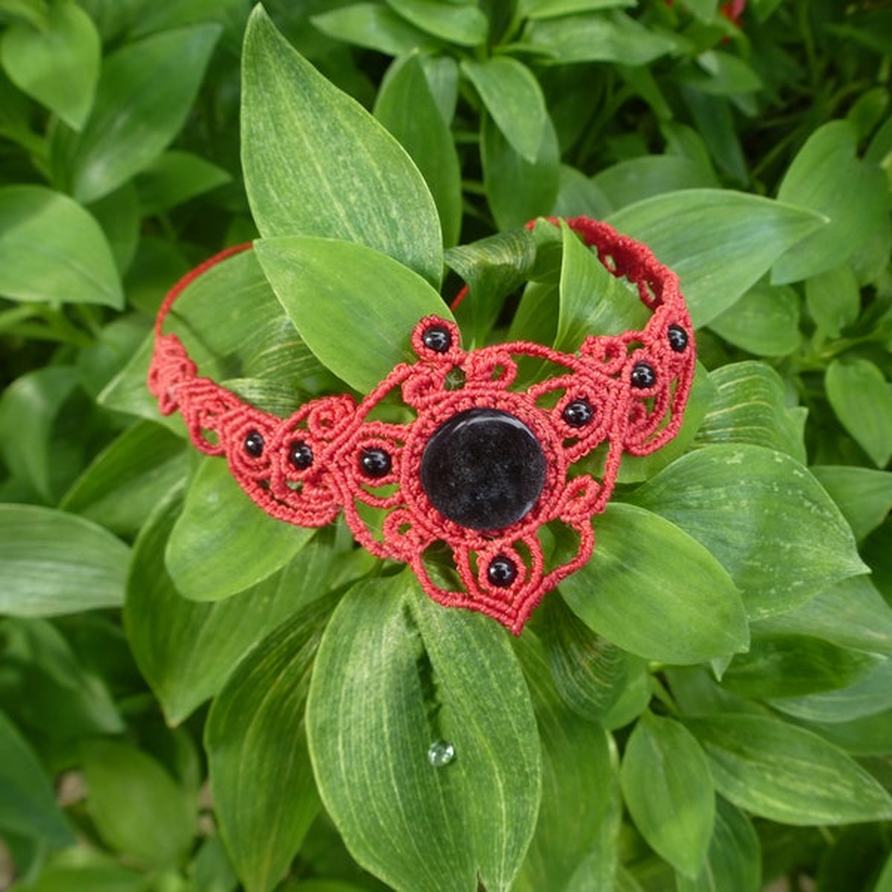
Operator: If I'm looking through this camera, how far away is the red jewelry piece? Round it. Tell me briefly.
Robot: Close to 0.25 meters.
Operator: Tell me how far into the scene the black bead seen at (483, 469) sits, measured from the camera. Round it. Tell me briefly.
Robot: It's about 0.25 meters away.
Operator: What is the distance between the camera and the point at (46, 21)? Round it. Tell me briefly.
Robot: 0.36 meters, roughly.
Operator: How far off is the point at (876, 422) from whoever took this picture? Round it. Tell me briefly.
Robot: Close to 0.36 meters.
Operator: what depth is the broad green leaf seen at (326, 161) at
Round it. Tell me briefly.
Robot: The depth is 0.28 meters.
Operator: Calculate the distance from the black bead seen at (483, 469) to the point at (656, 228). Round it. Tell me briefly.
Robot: I'd say 0.09 meters.
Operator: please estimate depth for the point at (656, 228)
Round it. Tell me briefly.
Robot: Somewhere near 0.32 meters.
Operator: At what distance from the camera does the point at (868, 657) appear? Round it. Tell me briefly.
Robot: Close to 0.32 meters.
